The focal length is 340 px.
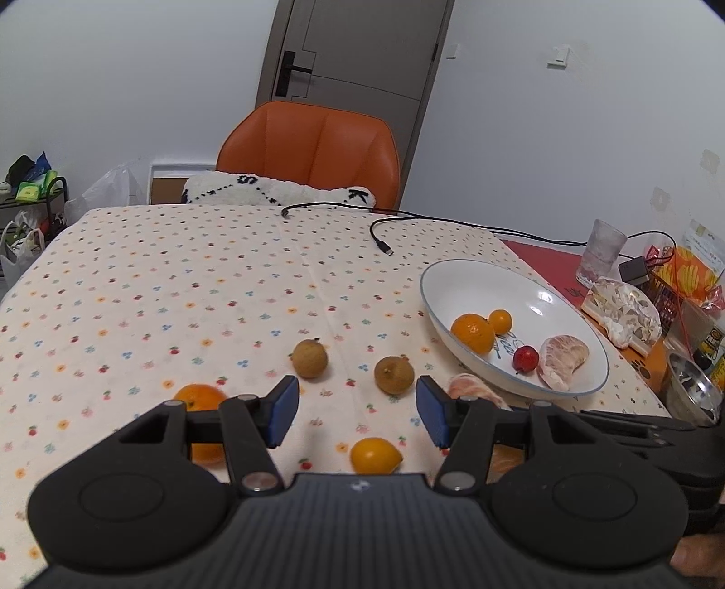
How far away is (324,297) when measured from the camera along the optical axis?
312 millimetres

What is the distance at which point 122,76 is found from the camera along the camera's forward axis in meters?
0.987

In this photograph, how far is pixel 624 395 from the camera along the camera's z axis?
27.7 centimetres

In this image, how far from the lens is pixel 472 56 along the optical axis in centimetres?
119.4

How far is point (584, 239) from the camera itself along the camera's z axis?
2.798 ft

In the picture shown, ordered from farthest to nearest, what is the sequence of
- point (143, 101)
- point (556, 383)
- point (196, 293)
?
1. point (143, 101)
2. point (196, 293)
3. point (556, 383)

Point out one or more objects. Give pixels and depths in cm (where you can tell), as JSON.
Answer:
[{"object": "glass", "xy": [605, 253]}, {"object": "held segment", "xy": [471, 392]}, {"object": "bag", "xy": [627, 312], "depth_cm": 37.8}, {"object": "flowered tablecloth", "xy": [181, 281], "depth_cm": 28.1}, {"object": "small yellow fruit", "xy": [375, 456], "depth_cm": 16.1}, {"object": "plate", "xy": [453, 281], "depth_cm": 34.3}]

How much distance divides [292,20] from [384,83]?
0.569m

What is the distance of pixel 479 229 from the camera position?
0.623 m

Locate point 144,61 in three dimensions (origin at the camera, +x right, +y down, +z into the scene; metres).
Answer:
(-0.980, -1.099, 0.993)

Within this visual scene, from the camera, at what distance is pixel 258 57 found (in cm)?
119.4

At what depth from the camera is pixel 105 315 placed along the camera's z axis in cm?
21.8

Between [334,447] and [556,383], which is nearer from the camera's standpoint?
[334,447]

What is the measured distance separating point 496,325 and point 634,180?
807mm

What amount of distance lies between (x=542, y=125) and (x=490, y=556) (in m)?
1.279

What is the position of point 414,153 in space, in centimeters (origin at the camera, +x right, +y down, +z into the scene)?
(29.9, -81.5, 170.1)

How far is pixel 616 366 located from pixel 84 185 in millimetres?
2017

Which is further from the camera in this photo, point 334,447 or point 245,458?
point 334,447
